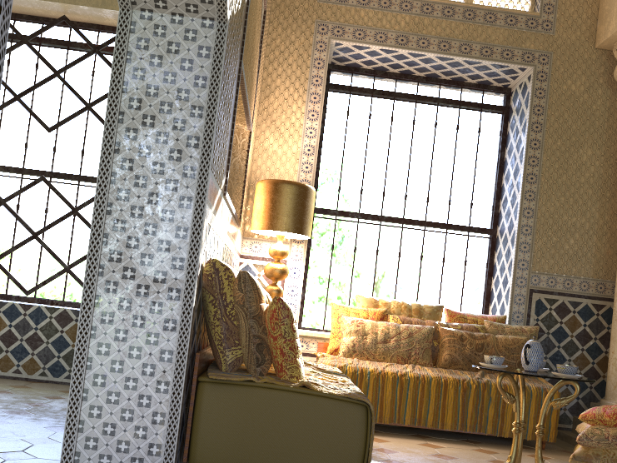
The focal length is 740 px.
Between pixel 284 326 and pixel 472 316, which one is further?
pixel 472 316

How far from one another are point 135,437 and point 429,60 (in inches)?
292

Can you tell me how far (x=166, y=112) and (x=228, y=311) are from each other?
58.4 inches

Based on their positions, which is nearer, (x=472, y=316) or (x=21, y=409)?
(x=21, y=409)

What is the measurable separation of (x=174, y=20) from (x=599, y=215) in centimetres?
713

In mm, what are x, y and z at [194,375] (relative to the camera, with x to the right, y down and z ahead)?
(-785, 989, 5039)

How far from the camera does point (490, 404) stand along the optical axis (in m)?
8.35

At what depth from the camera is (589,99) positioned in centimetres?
1019

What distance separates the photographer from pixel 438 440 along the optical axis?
27.0ft

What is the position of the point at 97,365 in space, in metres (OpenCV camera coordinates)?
(-1.34, 0.85, 4.64)

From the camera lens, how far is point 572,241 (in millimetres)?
9966

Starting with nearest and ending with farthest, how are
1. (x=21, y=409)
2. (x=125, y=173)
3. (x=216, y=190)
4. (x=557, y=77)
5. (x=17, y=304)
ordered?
(x=125, y=173)
(x=216, y=190)
(x=21, y=409)
(x=17, y=304)
(x=557, y=77)

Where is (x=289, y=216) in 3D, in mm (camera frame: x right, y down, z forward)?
(-224, -177, 8690)

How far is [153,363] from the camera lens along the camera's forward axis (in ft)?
15.3

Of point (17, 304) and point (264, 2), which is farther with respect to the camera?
point (17, 304)

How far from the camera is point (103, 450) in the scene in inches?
181

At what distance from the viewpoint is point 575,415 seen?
9.71m

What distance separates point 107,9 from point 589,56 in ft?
21.5

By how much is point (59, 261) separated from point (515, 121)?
6.69 m

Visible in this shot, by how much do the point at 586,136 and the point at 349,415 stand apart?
6.70 meters

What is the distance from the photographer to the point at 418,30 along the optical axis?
33.4 feet

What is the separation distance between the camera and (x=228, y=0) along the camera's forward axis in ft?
15.6

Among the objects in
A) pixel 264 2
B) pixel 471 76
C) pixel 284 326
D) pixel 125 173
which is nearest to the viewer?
pixel 125 173
